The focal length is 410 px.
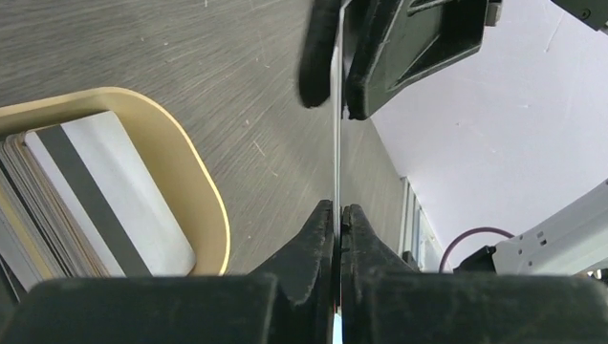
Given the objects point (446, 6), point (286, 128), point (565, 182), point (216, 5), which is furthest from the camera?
point (565, 182)

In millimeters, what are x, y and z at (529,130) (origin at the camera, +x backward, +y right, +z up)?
(-688, 396, 73)

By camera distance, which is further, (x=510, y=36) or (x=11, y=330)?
(x=510, y=36)

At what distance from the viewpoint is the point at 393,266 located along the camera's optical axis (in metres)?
0.09

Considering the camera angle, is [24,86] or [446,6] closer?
[446,6]

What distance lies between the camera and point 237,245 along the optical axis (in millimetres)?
292

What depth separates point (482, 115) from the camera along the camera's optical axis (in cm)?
69.8

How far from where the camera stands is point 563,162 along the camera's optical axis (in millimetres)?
699

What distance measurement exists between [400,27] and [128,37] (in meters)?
0.21

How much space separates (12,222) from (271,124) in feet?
0.83

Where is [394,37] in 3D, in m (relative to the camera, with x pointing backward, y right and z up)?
(-0.118, 0.027, 0.039)

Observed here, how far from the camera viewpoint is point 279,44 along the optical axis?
0.47 m

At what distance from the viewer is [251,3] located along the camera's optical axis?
1.459ft

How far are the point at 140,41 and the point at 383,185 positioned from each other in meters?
0.45

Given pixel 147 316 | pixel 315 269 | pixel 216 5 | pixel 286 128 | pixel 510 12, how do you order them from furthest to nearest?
pixel 510 12, pixel 286 128, pixel 216 5, pixel 315 269, pixel 147 316

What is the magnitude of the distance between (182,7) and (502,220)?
0.71 m

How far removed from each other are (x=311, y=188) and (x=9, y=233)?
28.9cm

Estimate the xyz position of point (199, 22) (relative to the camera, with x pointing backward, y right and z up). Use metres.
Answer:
(-0.345, -0.085, 0.123)

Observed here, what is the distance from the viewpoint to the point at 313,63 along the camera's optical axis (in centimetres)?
11.8

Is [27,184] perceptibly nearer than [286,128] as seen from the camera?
Yes

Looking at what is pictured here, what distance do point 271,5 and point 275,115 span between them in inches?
6.59

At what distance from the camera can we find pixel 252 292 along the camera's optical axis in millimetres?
35

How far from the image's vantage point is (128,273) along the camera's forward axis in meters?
0.17
